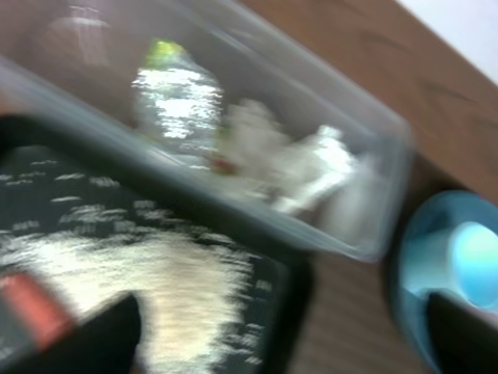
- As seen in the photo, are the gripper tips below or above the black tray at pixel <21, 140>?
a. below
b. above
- a
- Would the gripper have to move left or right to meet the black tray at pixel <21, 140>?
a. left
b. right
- a
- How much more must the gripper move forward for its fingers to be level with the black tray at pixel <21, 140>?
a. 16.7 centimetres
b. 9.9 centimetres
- a
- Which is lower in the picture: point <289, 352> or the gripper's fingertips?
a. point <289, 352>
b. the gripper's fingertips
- a
